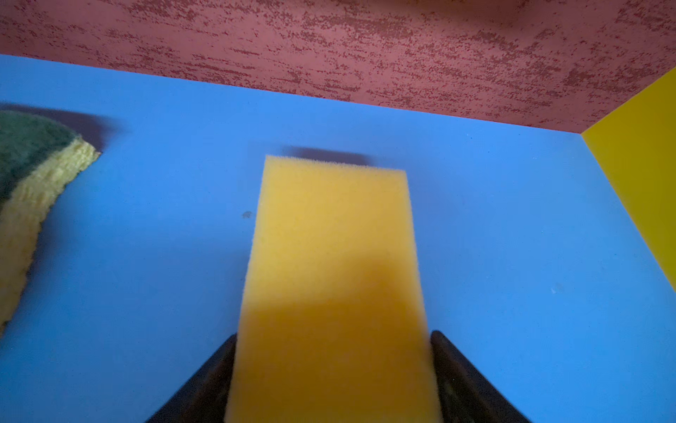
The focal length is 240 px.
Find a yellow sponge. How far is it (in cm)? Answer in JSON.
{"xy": [334, 353], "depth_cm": 7.9}
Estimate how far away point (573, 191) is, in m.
0.177
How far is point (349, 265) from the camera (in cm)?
9.3
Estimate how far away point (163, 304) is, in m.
0.105
